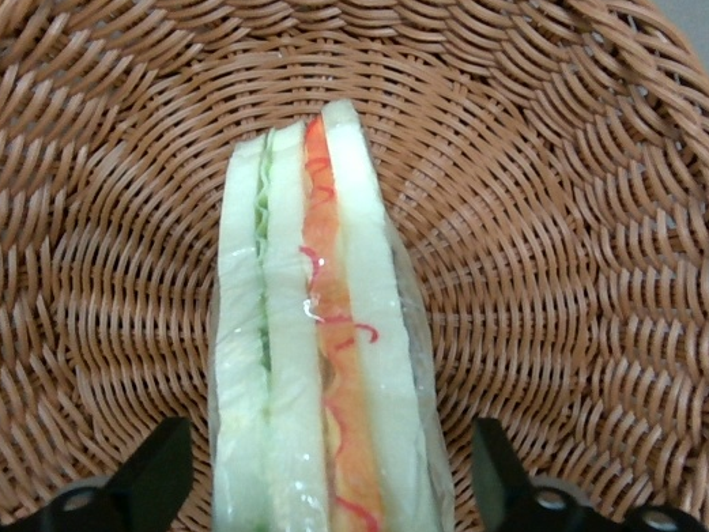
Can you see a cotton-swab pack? Nope.
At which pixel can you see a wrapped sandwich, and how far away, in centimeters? 324,380, 12.5 cm
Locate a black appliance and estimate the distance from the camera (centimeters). I don't see a black appliance.
